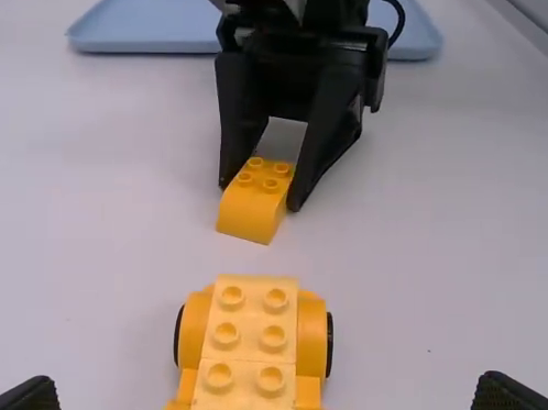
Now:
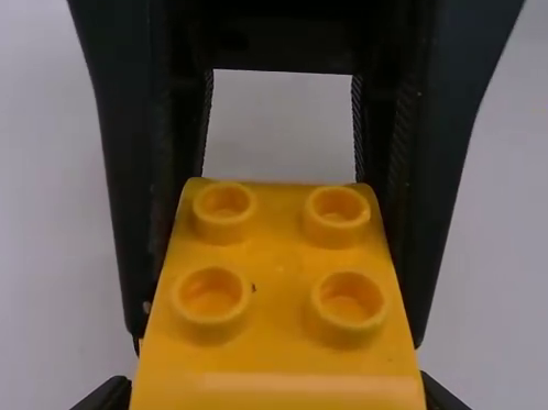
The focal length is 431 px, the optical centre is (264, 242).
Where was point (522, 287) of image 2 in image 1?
[421, 325]
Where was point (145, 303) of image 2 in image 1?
on the gripper
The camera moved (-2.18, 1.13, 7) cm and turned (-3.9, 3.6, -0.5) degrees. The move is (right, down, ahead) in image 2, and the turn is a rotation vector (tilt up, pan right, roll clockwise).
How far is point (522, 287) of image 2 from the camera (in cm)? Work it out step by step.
In image 1: (421, 325)
Lens distortion: small
Without the rotation = (421, 325) rotated by (3.9, -3.6, 0.5) degrees = (389, 295)
Shift in x = 389 − 522 = -133 px
Pixels from centre = 389 − 264 = 125 px
Depth = (focal length × move right − pixels from centre × move ahead) / shift = (431 × (-2.18) − 125 × 7) / (-133) = (-939.58 − 875) / (-133) = -1814.58 / (-133) = 13.6 cm
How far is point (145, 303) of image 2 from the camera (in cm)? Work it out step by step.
In image 1: it moves with the camera, so can't triangulate
Depth ≈ 6.9 cm
